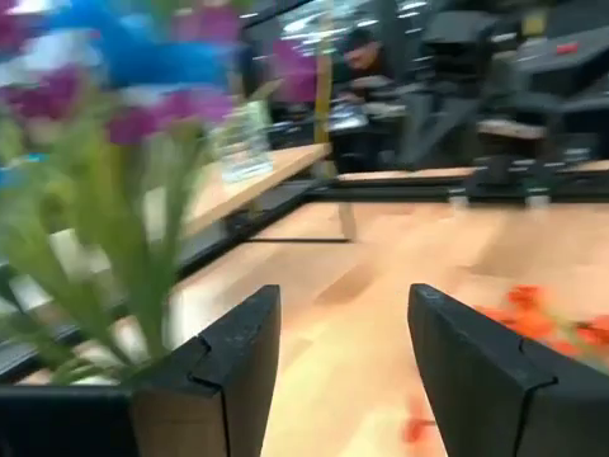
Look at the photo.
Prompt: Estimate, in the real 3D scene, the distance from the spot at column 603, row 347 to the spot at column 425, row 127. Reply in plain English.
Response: The segment joining the spot at column 603, row 347 and the spot at column 425, row 127 has a length of 22.2 cm.

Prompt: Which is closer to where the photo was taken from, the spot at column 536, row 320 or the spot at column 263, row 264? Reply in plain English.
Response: The nearer to the camera, of the spot at column 536, row 320 and the spot at column 263, row 264, is the spot at column 536, row 320.

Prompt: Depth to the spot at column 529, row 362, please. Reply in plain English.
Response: From the lens, the spot at column 529, row 362 is about 6.4 cm away.

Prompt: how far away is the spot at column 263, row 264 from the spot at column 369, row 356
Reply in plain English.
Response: The distance from the spot at column 369, row 356 to the spot at column 263, row 264 is 27.2 cm.

